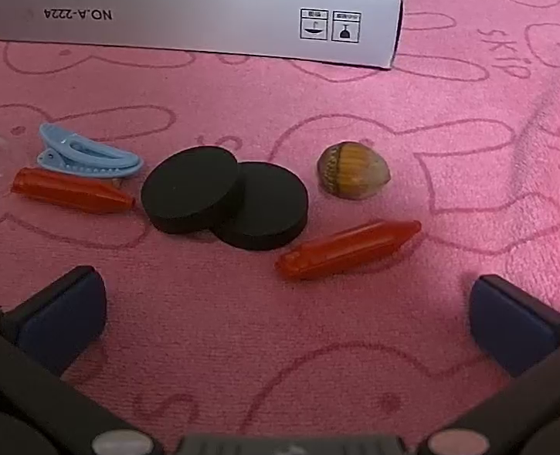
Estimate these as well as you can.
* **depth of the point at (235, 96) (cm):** 23.3
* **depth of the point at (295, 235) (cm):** 17.7
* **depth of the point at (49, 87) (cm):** 23.7
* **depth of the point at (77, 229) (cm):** 17.9
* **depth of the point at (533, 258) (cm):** 17.3
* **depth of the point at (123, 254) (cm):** 17.2
